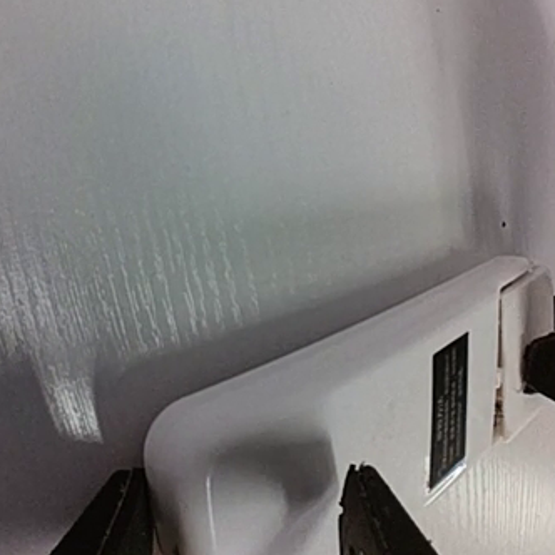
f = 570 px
**If the photo were rotated a quarter turn counterclockwise, would the black label located at (450,360) end up nearer the top or bottom?
[A] bottom [B] top**
B

**If the two vertical halves of the frame changed places, would the black label located at (450,360) be found to the left of the centre line?
[A] yes [B] no**
A

